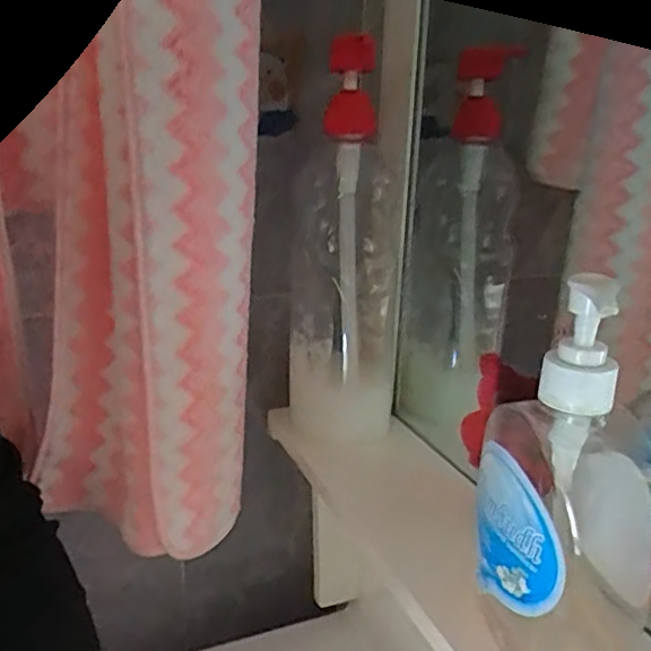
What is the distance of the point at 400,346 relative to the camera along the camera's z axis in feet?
1.771

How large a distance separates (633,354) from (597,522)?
0.254m

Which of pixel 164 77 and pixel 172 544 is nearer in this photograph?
pixel 164 77

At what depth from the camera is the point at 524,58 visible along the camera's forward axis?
0.581 meters

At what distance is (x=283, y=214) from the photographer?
55.4cm

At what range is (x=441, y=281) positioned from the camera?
1.745 ft

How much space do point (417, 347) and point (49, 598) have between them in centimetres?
31.1

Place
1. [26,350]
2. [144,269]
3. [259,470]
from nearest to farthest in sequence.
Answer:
1. [144,269]
2. [26,350]
3. [259,470]

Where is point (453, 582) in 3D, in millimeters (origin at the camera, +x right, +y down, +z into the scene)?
(69, 138, 352)

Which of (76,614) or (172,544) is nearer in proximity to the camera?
(76,614)

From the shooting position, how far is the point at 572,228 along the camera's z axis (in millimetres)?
568

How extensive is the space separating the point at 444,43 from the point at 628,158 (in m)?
0.165

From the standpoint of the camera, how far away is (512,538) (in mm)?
290

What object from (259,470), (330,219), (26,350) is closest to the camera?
(26,350)

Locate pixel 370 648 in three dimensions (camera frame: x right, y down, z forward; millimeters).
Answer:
(41, 299, 609)

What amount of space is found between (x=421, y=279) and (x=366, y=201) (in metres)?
0.088

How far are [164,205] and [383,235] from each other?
0.622 feet

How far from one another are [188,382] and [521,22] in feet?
1.437

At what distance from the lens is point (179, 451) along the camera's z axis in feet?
1.321

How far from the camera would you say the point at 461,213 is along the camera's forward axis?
52.3 centimetres

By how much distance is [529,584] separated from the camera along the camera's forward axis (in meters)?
0.282

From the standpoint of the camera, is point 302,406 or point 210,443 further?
point 302,406

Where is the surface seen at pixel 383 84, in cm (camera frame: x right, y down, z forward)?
(4.6, -18.9, 51.5)
